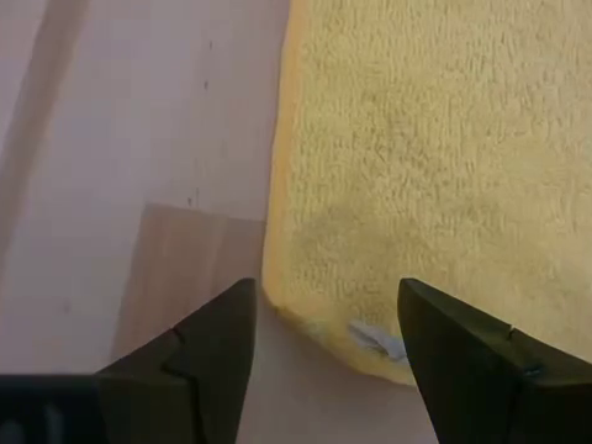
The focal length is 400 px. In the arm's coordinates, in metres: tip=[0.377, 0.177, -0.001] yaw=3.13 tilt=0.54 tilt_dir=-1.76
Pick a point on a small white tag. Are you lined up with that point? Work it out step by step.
Small white tag: pixel (374, 339)
Where the gripper would land: (321, 292)
Error right in the picture ≈ 0.015 m
Error up in the picture ≈ -0.014 m
Picture right, in the arm's axes = (cos(yaw), sin(yaw)) = (cos(3.13), sin(3.13)) = (-1.000, 0.012)
Picture up, in the arm's axes = (-sin(yaw), cos(yaw)) = (-0.012, -1.000)
Move = error right × picture right + error up × picture up = 0.015 × (-1.000, 0.012) + (-0.014) × (-0.012, -1.000) = (-0.015, 0.014) m
Goal = tip + move = (0.377, 0.177) + (-0.015, 0.014) = (0.362, 0.191) m
Length of the move = √((-0.015)² + 0.014²) = 0.021 m
Lined up (within 0.02 m)? 0.021 ≥ 0.02, so no
